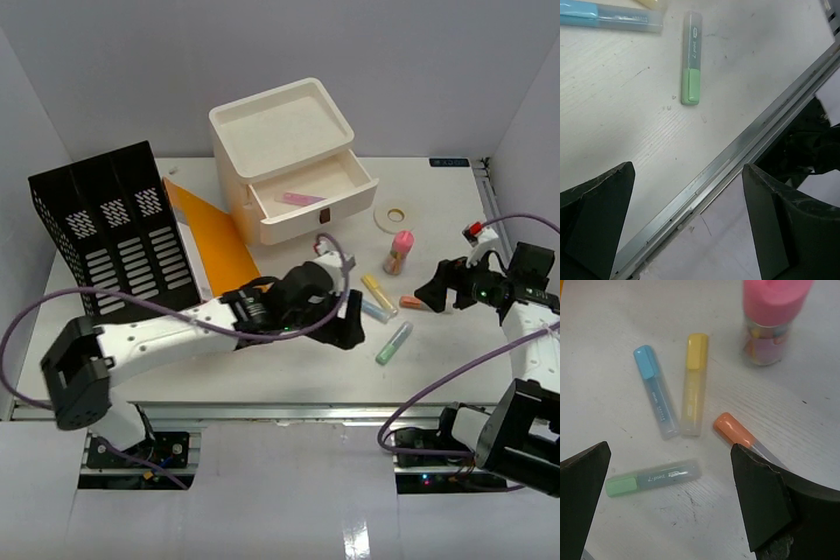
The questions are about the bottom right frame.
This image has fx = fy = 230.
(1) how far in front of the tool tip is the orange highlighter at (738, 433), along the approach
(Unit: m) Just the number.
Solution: 0.061
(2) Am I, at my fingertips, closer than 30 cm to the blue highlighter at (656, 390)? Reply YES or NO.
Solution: YES
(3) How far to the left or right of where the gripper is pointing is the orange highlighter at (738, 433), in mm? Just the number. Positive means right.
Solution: 66
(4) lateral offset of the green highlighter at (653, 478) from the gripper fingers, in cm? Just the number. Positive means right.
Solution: -2.4
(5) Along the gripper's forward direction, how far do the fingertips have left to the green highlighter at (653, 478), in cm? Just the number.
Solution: 3.7
